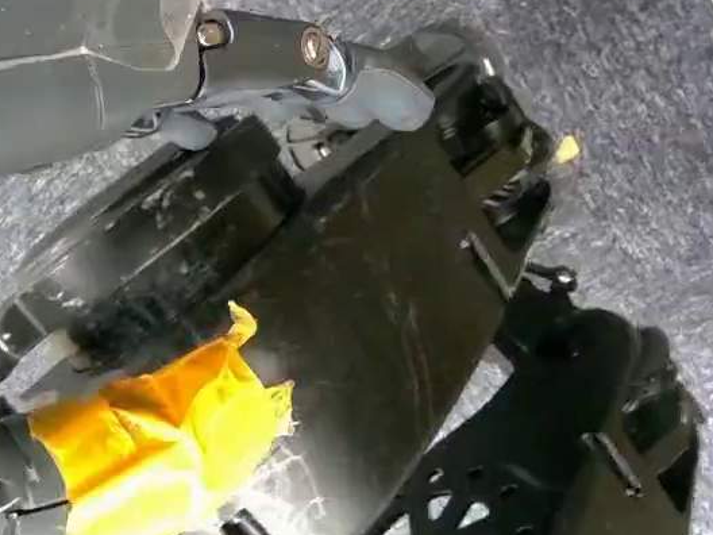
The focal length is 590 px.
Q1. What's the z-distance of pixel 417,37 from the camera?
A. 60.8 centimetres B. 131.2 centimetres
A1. A.

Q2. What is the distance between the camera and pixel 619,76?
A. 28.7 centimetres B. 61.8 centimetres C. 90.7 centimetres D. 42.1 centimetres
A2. B.

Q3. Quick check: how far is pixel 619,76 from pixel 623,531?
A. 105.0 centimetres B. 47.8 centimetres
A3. B.

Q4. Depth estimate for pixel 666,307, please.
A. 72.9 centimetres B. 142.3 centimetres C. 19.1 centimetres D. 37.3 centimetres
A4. A.

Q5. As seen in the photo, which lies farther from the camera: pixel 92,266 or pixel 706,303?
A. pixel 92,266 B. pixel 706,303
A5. B.

